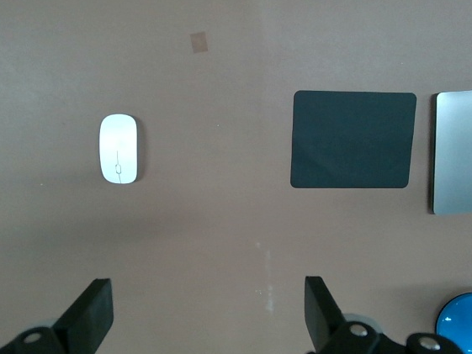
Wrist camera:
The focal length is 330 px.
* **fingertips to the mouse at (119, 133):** 0.17 metres to the left, 0.07 metres up, 0.36 metres forward
